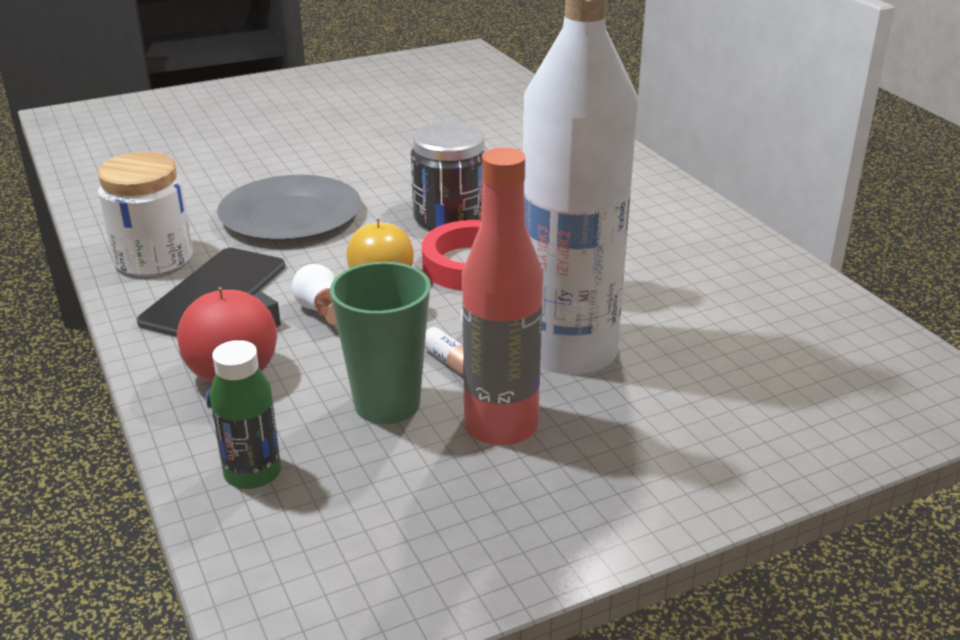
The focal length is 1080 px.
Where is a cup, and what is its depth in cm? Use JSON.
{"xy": [383, 337], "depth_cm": 81.0}
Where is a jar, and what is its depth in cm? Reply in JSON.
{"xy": [447, 173], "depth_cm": 109.7}
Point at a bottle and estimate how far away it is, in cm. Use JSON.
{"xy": [580, 189], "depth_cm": 82.9}
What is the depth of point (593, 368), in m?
0.924
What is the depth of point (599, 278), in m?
0.876
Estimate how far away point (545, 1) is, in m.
4.308
